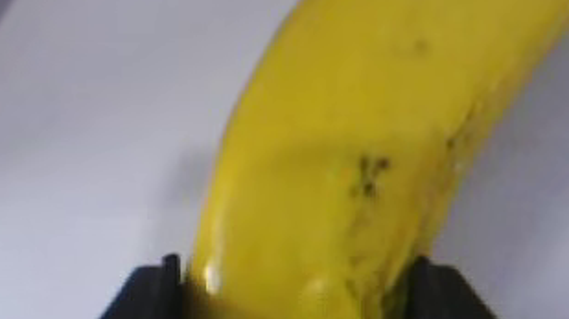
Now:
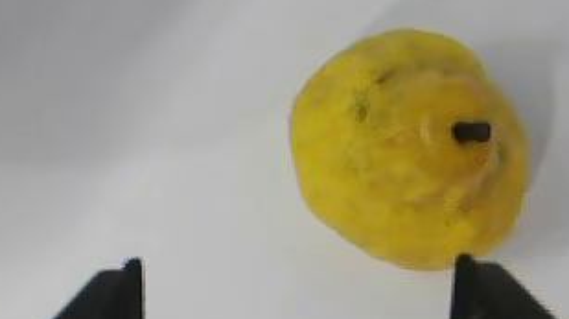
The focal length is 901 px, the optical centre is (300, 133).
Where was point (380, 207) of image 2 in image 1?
out of view
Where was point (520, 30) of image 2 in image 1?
out of view
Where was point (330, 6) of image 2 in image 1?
out of view
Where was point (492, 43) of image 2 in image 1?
out of view
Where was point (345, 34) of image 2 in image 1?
out of view
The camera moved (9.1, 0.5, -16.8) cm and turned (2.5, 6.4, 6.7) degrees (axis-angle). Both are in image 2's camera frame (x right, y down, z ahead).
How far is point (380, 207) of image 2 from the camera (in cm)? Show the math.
In image 1: out of view, so can't triangulate
Depth ~ 25.7 cm
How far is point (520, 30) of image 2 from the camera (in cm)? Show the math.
In image 1: out of view, so can't triangulate
Depth ~ 34.4 cm
